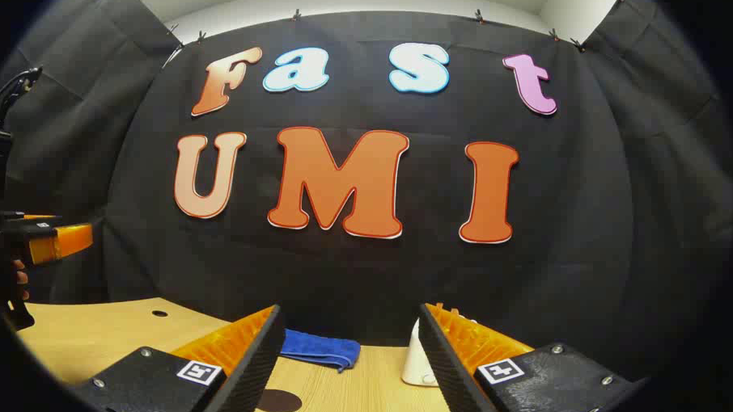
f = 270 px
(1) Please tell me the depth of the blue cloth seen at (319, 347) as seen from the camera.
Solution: about 0.556 metres
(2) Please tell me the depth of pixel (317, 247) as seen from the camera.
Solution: about 0.671 metres
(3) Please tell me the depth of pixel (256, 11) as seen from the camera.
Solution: about 0.944 metres
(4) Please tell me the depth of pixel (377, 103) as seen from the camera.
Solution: about 0.714 metres
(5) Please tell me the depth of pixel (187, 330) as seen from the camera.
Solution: about 0.534 metres
